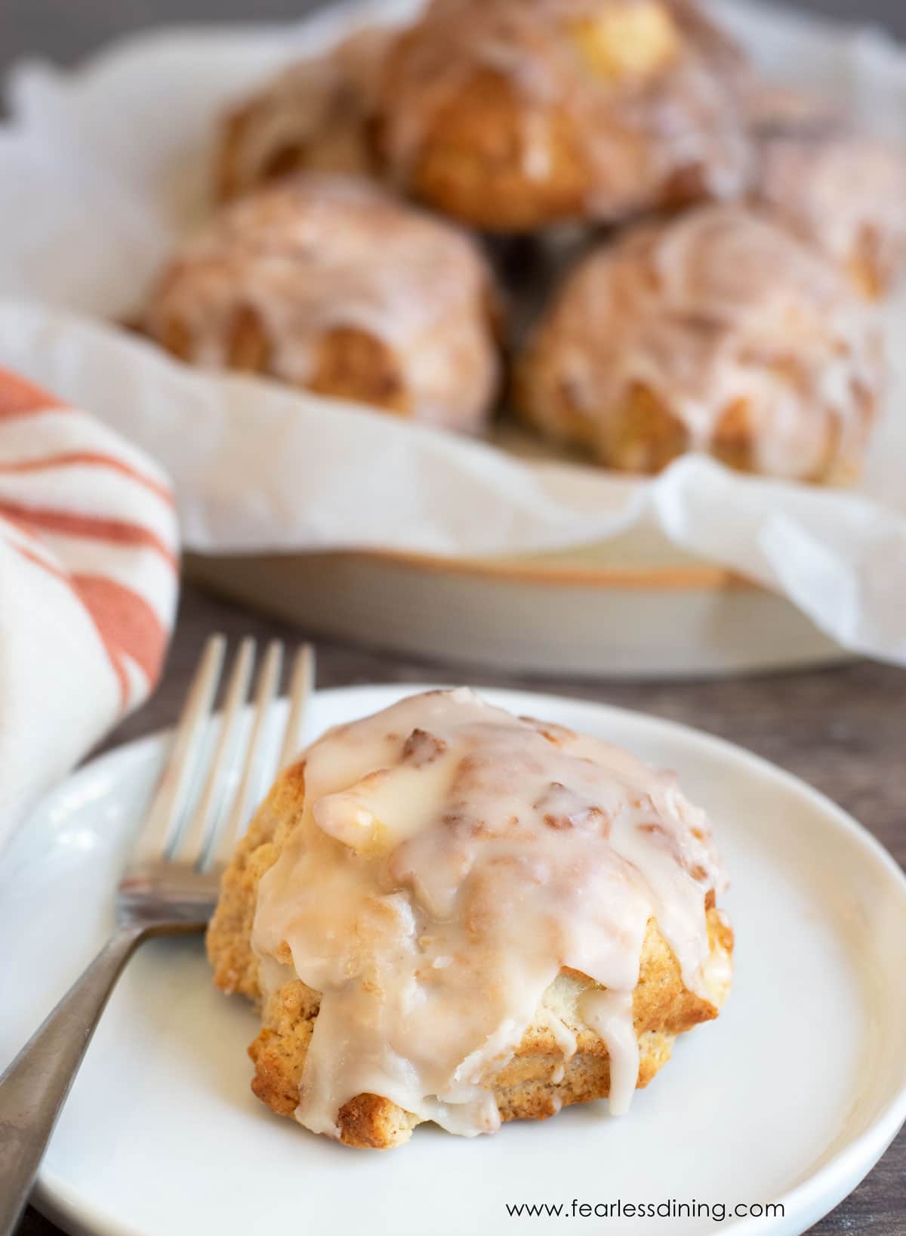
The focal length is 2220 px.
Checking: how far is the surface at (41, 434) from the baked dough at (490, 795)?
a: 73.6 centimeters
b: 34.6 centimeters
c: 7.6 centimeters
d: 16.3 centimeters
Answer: d
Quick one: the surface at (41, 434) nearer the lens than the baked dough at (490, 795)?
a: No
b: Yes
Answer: a
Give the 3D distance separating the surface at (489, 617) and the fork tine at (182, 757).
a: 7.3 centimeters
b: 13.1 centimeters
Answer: b
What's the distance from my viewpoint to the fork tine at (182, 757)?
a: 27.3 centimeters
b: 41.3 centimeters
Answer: b
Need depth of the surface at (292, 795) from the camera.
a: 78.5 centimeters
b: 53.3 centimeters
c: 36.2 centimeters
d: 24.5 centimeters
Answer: c
